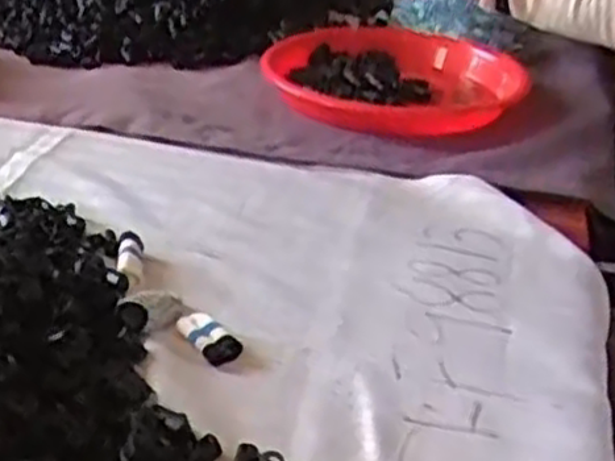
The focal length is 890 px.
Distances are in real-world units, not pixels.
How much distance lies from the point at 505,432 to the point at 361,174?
276mm

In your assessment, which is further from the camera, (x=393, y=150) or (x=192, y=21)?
(x=192, y=21)

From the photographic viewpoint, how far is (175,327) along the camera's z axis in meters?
0.508

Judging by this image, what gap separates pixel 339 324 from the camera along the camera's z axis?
53.0 cm

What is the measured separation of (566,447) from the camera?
45.1cm

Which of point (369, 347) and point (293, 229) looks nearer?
point (369, 347)

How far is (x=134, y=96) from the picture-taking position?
0.782 metres

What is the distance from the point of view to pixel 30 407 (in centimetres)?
39.4

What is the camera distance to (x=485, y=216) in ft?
2.041

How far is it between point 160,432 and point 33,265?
14.9 centimetres

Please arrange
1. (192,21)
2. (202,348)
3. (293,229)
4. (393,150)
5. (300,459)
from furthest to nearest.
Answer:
(192,21), (393,150), (293,229), (202,348), (300,459)

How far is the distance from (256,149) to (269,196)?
59 millimetres

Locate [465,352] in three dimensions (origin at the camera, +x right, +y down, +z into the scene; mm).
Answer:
(89, 69, 514)

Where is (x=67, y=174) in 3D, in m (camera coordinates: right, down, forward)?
(-0.184, -0.043, 0.675)

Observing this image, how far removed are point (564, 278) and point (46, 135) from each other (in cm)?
43.1

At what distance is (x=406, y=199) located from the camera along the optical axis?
66.2 centimetres

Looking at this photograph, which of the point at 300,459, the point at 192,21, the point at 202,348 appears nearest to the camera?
the point at 300,459

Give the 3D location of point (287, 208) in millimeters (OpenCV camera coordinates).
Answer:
(-15, -15, 651)

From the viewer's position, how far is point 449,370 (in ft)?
1.640

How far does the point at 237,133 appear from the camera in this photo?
2.425 ft

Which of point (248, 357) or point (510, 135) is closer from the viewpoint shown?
point (248, 357)

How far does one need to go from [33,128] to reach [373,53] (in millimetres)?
322

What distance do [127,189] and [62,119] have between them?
0.138 meters
